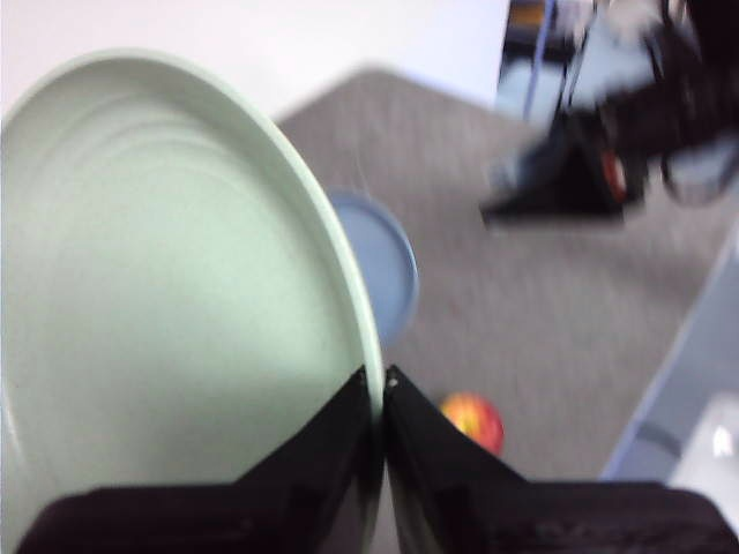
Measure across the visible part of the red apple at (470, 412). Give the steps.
Actual size ~ 7.3 cm
Endpoints: (448, 395), (504, 439)
Size in the image = sqrt((504 - 448)**2 + (439 - 395)**2) = 71 px
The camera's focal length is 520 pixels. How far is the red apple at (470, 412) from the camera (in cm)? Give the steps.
Distance = focal length * actual size / size in the image = 520 * 7.3 / 71 = 53.5 cm
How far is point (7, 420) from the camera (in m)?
0.20
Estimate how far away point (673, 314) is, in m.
0.69
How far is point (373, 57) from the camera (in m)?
1.17
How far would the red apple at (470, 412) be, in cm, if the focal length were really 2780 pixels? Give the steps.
Distance = focal length * actual size / size in the image = 2780 * 7.3 / 71 = 285.8 cm
